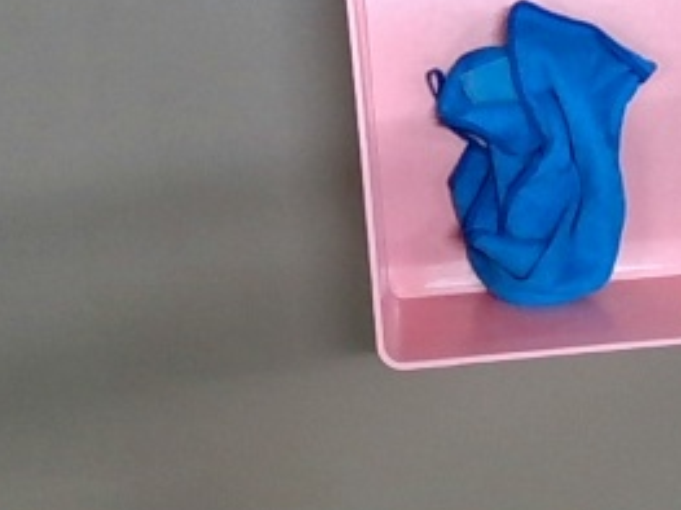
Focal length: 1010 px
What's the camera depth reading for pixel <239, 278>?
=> Approximately 25.9in
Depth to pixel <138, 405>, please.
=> Approximately 26.8in
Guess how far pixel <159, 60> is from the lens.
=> Approximately 24.5in
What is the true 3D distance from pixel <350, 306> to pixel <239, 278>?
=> Approximately 3.0in
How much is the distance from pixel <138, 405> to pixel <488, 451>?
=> Approximately 9.3in
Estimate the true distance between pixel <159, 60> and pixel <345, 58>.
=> Approximately 4.6in
